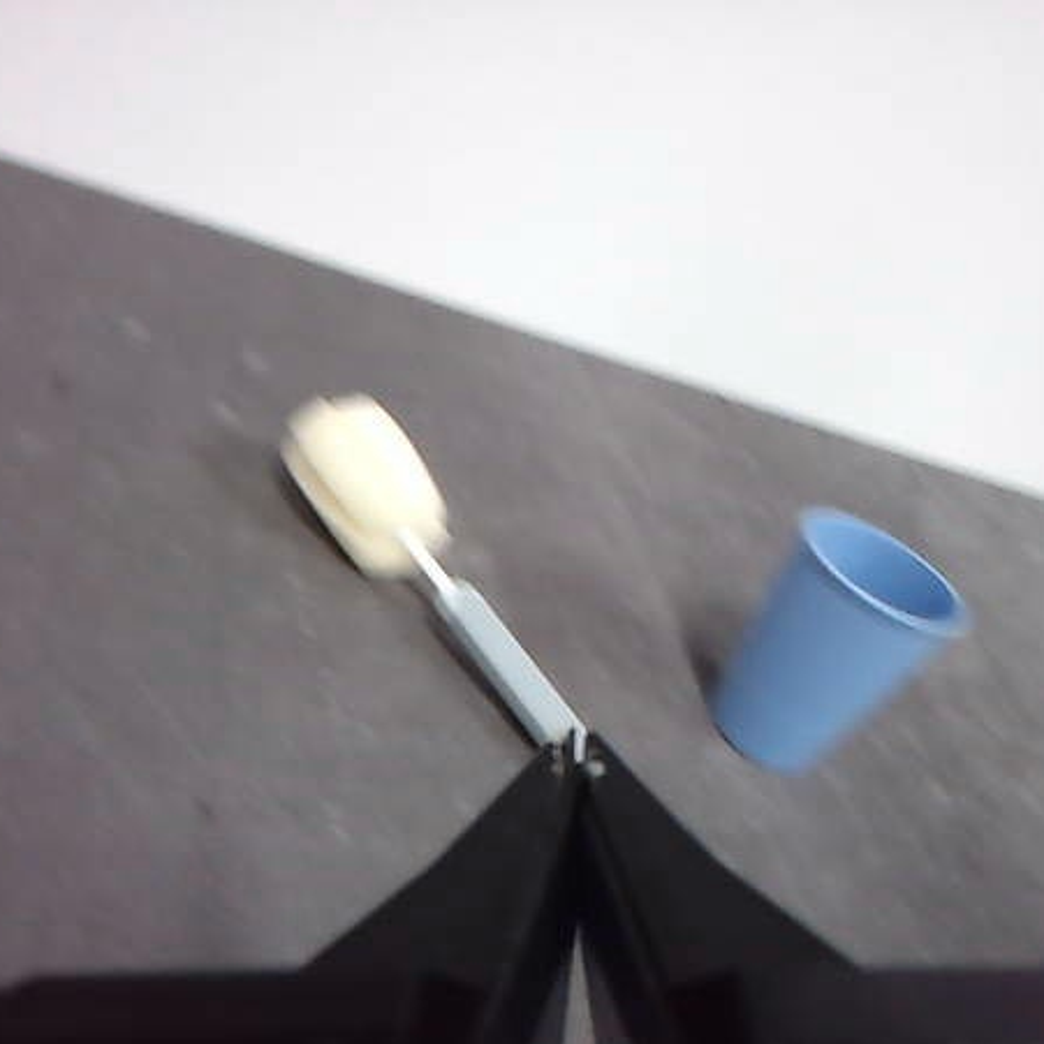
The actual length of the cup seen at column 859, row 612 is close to 12.1 cm.
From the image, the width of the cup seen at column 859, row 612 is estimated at 7.0 cm.
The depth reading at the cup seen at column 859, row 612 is 44.6 cm.
